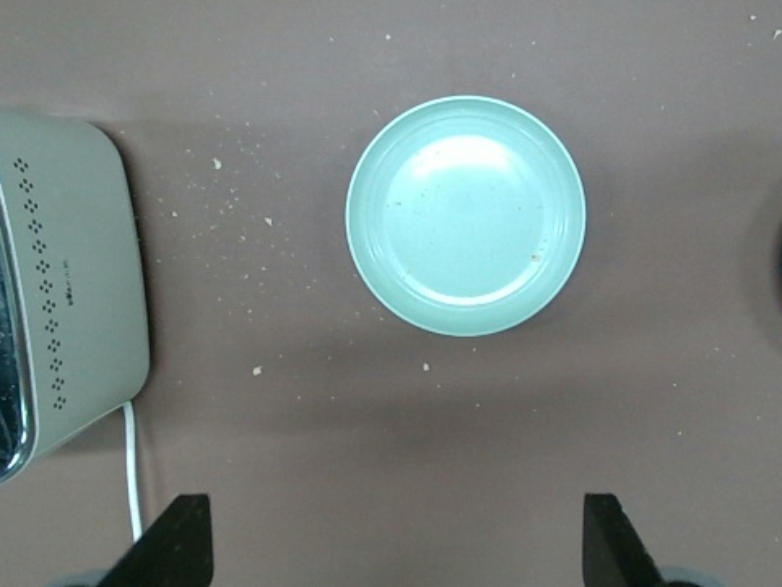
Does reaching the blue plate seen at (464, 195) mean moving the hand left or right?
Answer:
right
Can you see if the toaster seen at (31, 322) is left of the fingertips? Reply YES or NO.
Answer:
YES
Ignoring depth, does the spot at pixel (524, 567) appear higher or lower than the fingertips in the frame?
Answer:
lower
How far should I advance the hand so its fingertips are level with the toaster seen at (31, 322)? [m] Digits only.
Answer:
0.224
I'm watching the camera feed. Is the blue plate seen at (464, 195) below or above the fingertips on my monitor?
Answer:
above
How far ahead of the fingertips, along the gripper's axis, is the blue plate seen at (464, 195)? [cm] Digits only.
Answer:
37.6
